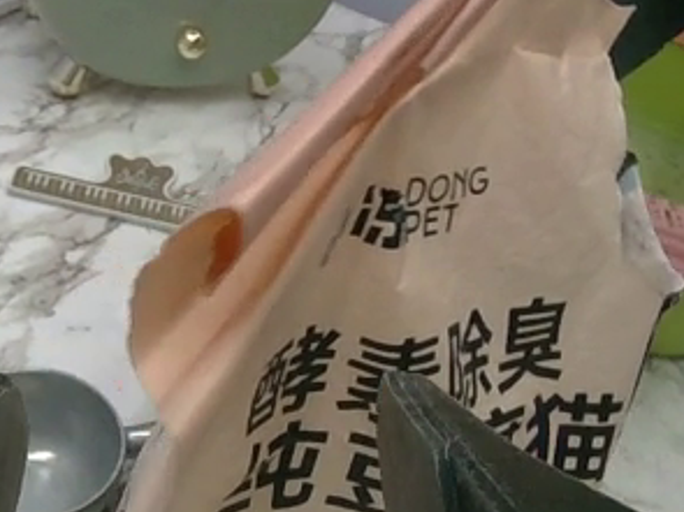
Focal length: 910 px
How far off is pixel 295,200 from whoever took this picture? 14.7 centimetres
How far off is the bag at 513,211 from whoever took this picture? 21.5 centimetres
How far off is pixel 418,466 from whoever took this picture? 11.8 centimetres
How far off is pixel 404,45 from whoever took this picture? 16.5 centimetres
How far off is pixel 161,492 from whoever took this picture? 14.6 centimetres
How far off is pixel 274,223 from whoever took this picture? 14.3 centimetres
